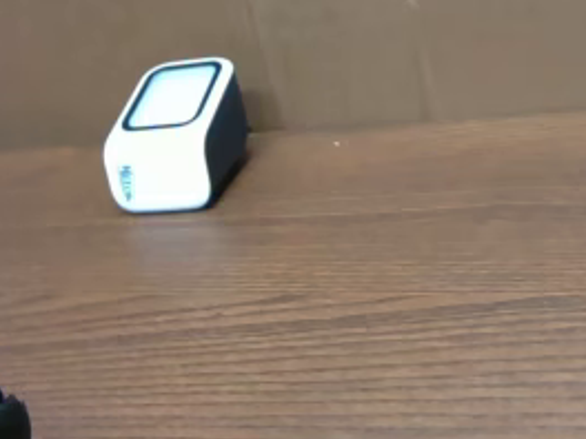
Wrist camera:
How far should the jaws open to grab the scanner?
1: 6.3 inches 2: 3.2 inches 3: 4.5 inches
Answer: 3
